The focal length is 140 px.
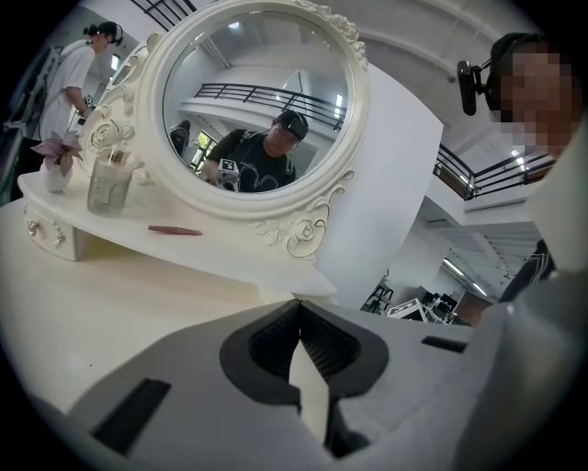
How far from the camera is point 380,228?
24.27 inches

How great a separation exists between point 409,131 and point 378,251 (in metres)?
0.64

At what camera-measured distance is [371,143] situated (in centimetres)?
39.1

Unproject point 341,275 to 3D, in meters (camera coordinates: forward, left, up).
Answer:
(0.641, -0.224, -0.203)

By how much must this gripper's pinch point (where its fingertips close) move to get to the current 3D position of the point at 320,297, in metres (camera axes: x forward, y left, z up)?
(0.223, -0.055, -0.110)

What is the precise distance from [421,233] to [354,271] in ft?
12.30

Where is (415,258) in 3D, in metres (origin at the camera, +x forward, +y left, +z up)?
(2.923, -3.141, -0.657)

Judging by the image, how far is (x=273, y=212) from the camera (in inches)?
12.15

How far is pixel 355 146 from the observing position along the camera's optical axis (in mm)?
341

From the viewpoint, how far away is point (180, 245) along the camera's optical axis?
0.18 metres

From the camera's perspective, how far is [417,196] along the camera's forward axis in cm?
58.0

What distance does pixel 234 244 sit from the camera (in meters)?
0.30

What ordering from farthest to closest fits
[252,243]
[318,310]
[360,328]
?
[252,243] → [318,310] → [360,328]

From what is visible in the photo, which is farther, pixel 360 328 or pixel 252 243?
pixel 252 243

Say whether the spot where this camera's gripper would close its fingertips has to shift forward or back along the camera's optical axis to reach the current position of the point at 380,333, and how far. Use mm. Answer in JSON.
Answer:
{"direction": "back", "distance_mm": 55}

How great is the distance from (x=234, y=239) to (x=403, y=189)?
78.5cm

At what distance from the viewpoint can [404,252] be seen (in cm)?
296.6

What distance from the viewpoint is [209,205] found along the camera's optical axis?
0.24 metres

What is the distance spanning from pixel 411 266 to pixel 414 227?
1.01 metres

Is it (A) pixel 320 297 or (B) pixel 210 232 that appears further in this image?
(A) pixel 320 297

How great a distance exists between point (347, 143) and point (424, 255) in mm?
4232

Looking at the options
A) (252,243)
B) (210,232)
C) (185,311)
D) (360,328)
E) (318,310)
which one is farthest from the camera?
(252,243)

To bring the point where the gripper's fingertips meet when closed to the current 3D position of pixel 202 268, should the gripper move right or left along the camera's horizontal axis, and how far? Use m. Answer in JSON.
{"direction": "left", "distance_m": 0.145}

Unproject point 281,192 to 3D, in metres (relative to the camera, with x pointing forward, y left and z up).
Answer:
(0.307, 0.031, 0.094)

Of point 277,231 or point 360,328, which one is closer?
point 360,328

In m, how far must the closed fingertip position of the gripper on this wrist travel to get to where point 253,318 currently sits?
0.05

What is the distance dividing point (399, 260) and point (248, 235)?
388.0 centimetres
